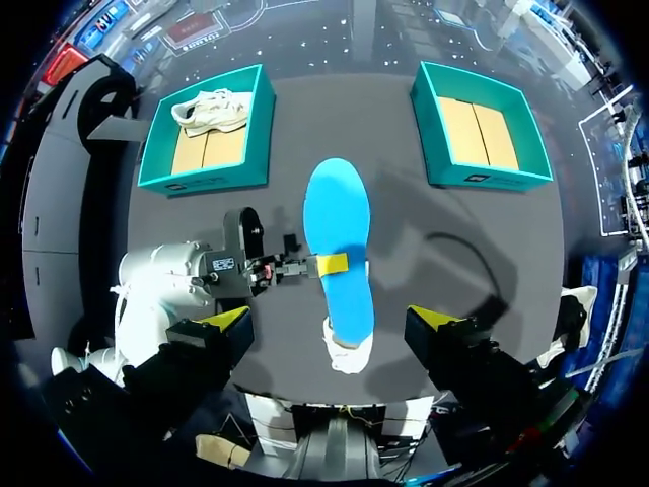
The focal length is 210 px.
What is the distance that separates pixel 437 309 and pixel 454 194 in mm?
298

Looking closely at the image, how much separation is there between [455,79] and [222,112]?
0.648 metres

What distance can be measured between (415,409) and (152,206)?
1297mm

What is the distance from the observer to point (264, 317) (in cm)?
50.3

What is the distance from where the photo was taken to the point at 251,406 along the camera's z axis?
69.6 cm

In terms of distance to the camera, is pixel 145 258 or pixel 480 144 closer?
pixel 145 258

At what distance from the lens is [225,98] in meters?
0.446

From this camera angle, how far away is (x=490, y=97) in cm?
42.5

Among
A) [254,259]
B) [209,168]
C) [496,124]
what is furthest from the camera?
[496,124]

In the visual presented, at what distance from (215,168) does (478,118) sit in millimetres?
740

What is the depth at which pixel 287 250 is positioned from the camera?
1.666 ft

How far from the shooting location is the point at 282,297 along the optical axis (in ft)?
1.648

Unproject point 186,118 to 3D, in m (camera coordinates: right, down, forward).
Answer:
(-0.420, -0.340, 0.461)

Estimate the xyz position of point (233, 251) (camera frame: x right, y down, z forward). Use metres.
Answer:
(-0.112, 0.020, 0.236)

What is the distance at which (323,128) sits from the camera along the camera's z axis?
0.519 metres

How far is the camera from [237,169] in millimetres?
411

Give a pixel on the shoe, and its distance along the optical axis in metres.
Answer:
(345, 357), 0.414 metres

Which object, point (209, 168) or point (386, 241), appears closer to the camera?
point (209, 168)

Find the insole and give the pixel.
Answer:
(337,238)
